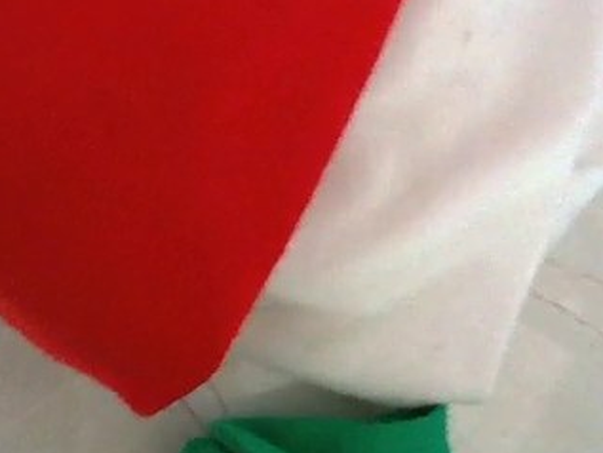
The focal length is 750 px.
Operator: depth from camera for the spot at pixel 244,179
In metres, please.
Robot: 0.085 metres.
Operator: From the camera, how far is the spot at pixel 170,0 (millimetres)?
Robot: 82 millimetres.
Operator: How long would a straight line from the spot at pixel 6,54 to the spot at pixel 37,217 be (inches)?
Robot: 0.7 inches.
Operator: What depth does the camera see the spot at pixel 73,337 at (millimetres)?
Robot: 86 millimetres.
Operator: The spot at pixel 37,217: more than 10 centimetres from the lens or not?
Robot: No.
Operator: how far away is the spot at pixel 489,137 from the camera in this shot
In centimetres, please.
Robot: 11.1 centimetres.
